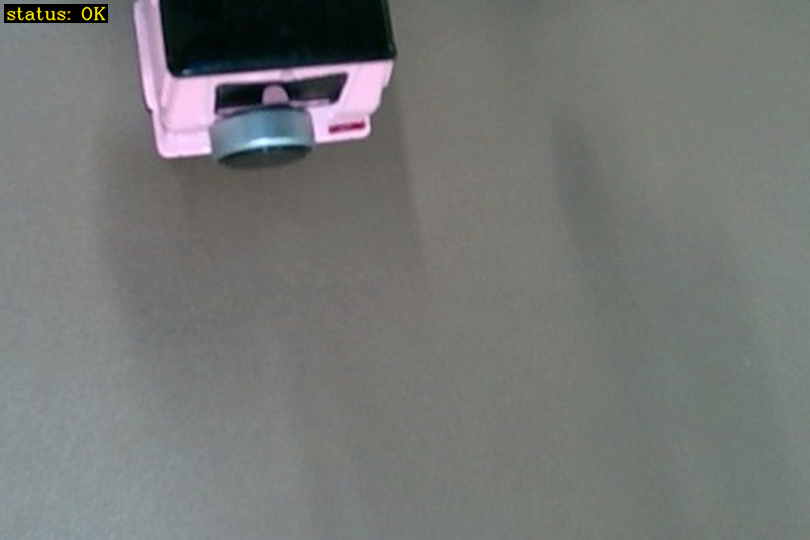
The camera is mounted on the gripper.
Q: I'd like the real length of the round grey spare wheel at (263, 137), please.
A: 2.0 cm
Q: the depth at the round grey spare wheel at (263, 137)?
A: 14.5 cm
